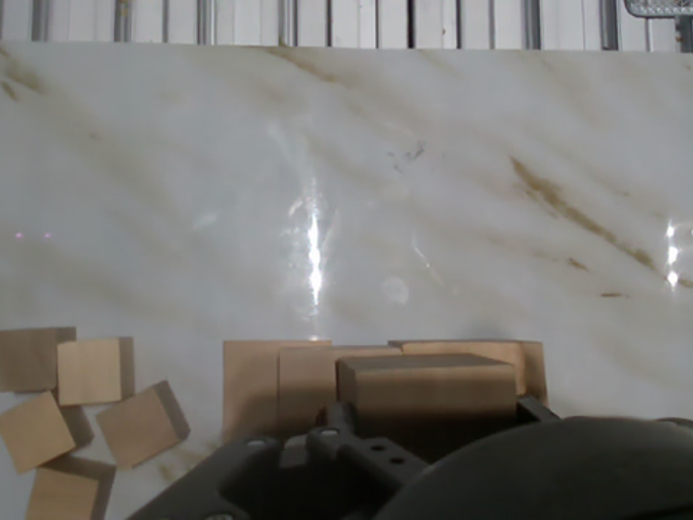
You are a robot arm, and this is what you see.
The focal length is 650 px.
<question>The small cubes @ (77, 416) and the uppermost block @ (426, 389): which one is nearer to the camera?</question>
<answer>the uppermost block</answer>
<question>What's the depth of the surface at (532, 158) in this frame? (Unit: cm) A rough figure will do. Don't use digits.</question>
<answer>thirty-seven centimetres</answer>
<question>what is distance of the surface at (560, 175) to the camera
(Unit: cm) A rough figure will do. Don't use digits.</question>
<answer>thirty-seven centimetres</answer>
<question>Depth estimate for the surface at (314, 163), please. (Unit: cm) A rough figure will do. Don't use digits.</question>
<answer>thirty-six centimetres</answer>
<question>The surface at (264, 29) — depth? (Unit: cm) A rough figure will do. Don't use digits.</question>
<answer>thirty-six centimetres</answer>
